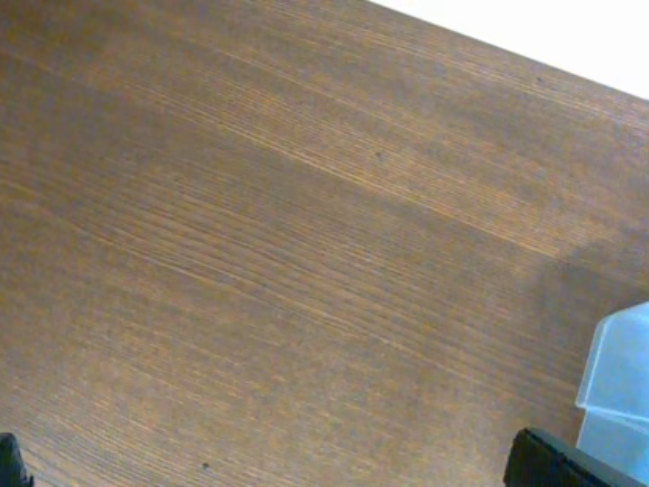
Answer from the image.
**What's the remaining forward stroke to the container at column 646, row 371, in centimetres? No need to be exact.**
Roughly 20 centimetres.

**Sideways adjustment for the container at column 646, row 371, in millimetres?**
246 millimetres right, approximately.

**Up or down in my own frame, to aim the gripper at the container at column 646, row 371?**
Go down.

